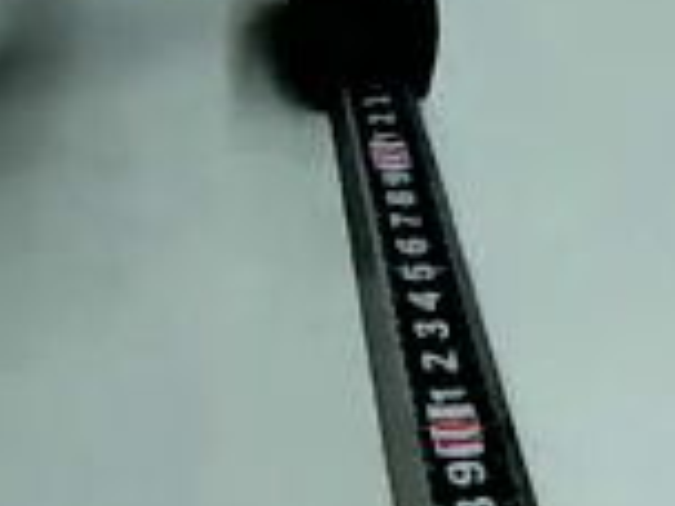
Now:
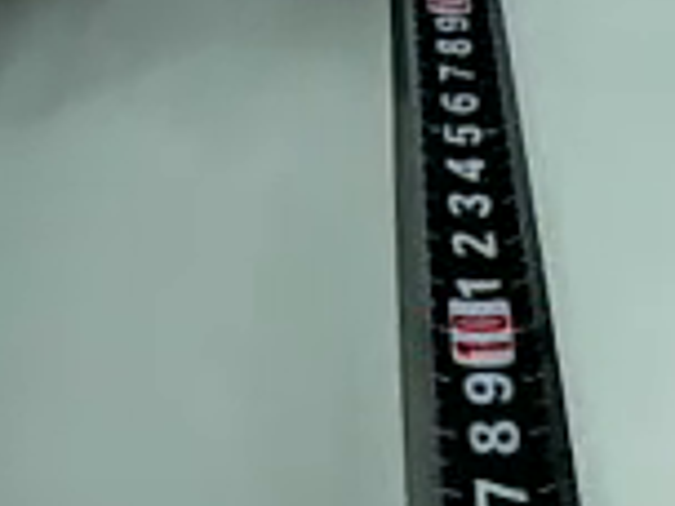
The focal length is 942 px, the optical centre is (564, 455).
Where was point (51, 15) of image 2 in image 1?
[18, 165]
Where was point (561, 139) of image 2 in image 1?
[495, 270]
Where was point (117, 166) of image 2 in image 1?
[106, 303]
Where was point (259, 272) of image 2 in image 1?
[251, 392]
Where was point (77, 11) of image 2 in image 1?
[44, 162]
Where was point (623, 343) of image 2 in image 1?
[567, 434]
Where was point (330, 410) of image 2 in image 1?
[329, 503]
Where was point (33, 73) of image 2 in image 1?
[10, 218]
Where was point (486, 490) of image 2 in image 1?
out of view
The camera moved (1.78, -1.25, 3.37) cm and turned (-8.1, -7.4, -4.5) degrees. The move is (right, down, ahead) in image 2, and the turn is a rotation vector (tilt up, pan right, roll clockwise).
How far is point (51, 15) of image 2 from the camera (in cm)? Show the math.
Match in image 1: (18, 165)
Lens distortion: too large to triangulate
Depth ≈ 22.1 cm
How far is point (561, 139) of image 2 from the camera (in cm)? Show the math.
Match in image 1: (495, 270)
Lens distortion: too large to triangulate
Depth ≈ 18.8 cm
